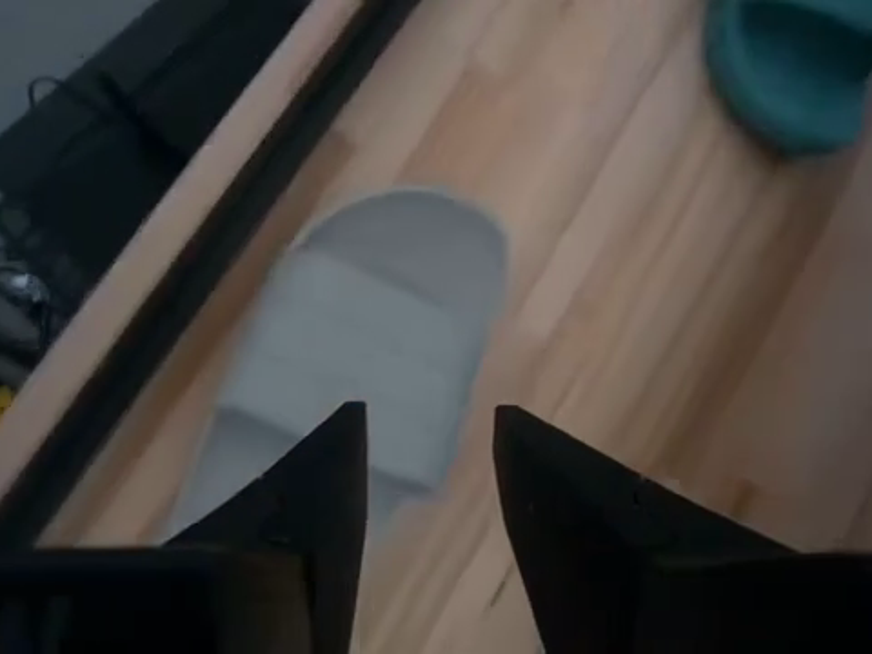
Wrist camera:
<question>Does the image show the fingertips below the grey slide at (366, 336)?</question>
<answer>yes</answer>
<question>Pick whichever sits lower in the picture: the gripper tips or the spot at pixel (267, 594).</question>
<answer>the spot at pixel (267, 594)</answer>
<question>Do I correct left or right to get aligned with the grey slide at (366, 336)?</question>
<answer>left</answer>
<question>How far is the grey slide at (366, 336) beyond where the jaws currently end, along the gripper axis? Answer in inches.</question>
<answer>4.5 inches</answer>
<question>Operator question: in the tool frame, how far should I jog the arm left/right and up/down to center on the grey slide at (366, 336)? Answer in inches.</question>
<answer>left by 0.6 inches and down by 0.9 inches</answer>
